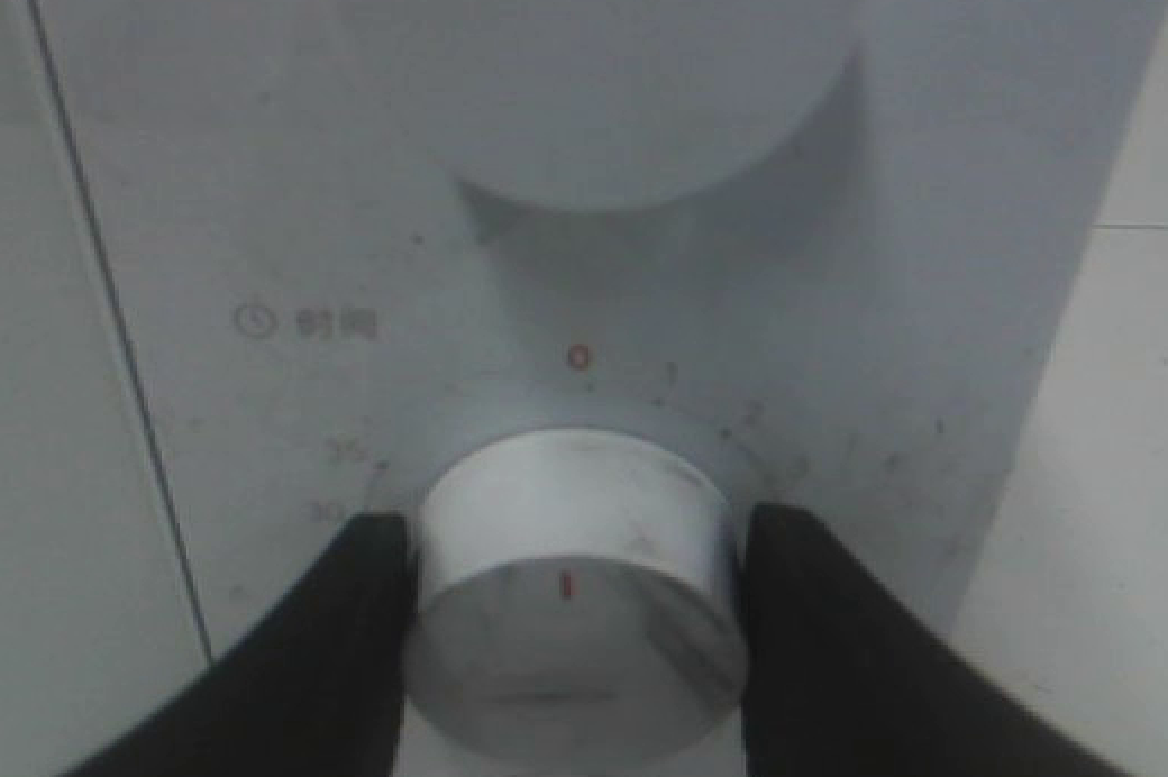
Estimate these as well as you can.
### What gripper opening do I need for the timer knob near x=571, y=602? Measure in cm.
3.1 centimeters

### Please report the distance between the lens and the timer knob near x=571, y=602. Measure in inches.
4.3 inches

